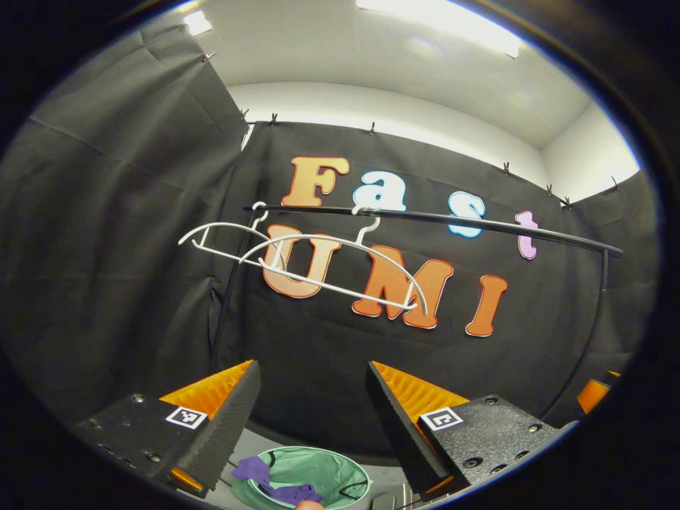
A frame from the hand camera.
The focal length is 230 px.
Input: Would you say the spot at pixel (404, 183) sits under 50 centimetres away from the camera?
Output: no
Input: Distance from the spot at pixel (229, 331) to the spot at pixel (397, 318), in cm?
Output: That's roughly 71.8 centimetres.
Input: distance from camera to the spot at pixel (245, 112), in cm?
Output: 89.6 centimetres, roughly.
Input: Estimate how far from the lens the spot at pixel (229, 331) is. Answer in cm.
Output: I'd say 87.3 centimetres.
Input: Can you tell if the spot at pixel (198, 311) is more than 200 centimetres away from the camera?
Output: no
